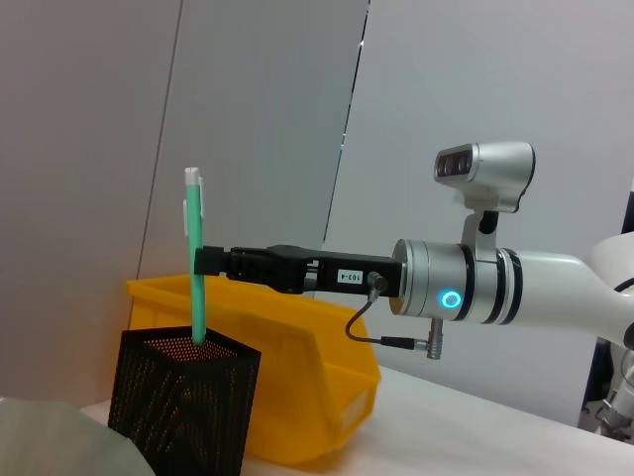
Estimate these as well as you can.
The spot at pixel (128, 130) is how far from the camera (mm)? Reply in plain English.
Measured from the camera, the spot at pixel (128, 130) is 532 millimeters away.

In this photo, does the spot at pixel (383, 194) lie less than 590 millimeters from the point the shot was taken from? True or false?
false

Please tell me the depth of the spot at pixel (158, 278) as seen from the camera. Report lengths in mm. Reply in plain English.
The depth of the spot at pixel (158, 278) is 584 millimeters.

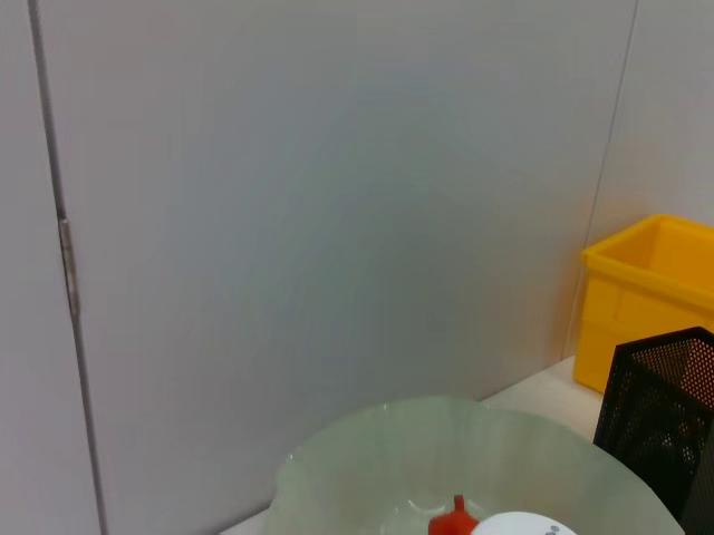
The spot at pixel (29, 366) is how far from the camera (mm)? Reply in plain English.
Measured from the camera, the spot at pixel (29, 366) is 292 millimeters away.

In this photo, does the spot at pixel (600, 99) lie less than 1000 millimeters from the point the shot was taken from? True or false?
true

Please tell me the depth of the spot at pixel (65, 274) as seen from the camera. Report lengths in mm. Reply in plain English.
The depth of the spot at pixel (65, 274) is 288 millimeters.

